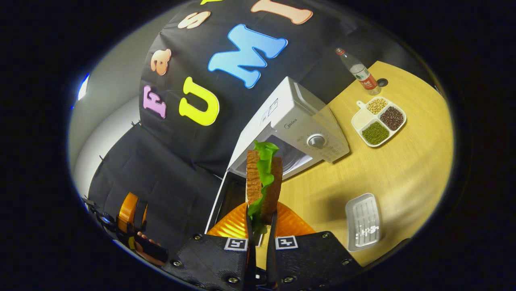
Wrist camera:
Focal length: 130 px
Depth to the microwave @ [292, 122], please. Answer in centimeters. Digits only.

25.9

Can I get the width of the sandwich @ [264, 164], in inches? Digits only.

1.2

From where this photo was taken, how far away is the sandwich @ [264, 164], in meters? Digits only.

0.112

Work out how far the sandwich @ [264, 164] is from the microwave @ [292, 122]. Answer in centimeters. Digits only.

17.9

